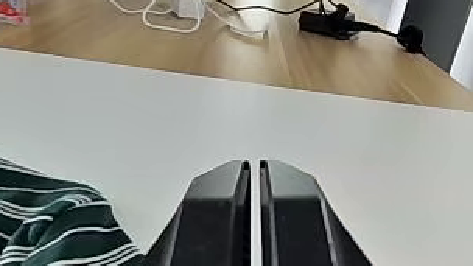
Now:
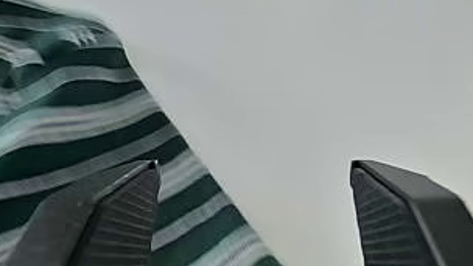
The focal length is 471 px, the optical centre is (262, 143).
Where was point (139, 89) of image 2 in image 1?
[123, 239]
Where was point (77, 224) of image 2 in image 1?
on the gripper
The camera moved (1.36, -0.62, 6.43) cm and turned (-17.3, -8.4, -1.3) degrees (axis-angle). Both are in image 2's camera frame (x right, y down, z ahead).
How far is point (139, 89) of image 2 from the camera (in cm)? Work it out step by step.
Match in image 1: (123, 239)
Lens distortion: small
With the camera's turn undone = (123, 239) rotated by (17.3, 8.4, 1.3) degrees = (197, 92)
Parallax in x = 197 - 139 = 58 px
Pixels from centre = 197 - 262 = -65 px
Depth = (focal length * move right - pixels from centre * move ahead) / parallax = (471 * 1.36 - (-65) * 6.43) / 58 = (640.56 - (-417.95)) / 58 = 1058.51 / 58 = 18.3 cm
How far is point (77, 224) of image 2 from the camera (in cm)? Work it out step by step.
Match in image 1: it moves with the camera, so can't triangulate
Depth ~ 6.8 cm
